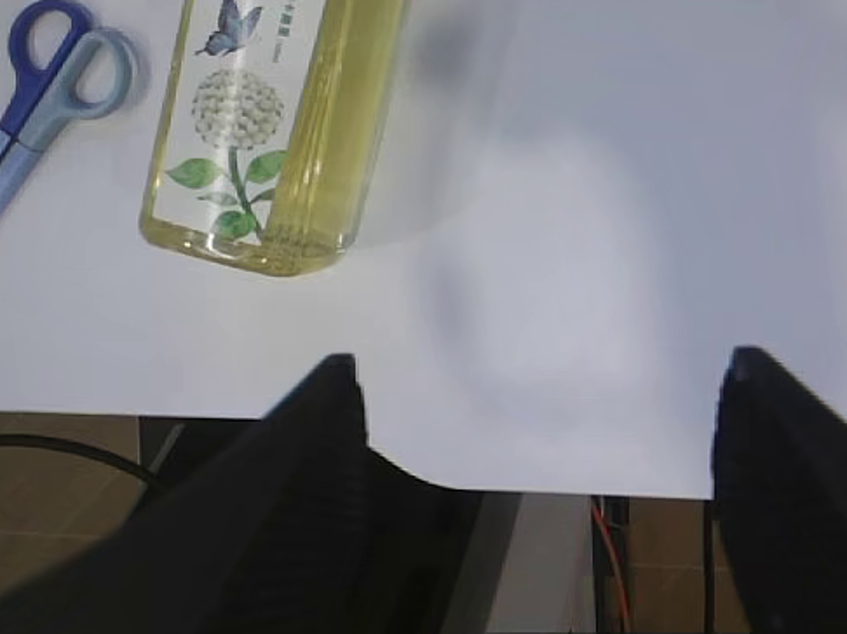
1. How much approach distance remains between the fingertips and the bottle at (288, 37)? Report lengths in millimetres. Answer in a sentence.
Depth-wise, along the approach, the bottle at (288, 37) lies in front of the fingers by 161 millimetres.
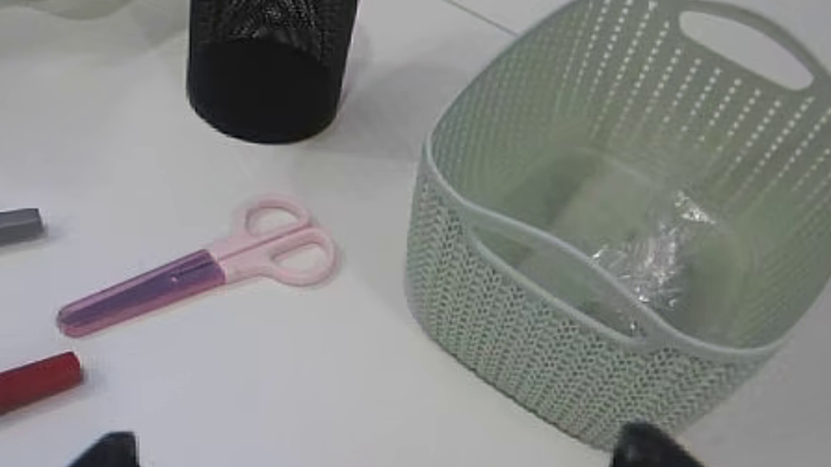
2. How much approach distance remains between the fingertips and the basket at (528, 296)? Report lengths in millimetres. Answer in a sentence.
Depth-wise, along the approach, the basket at (528, 296) lies in front of the fingers by 187 millimetres.
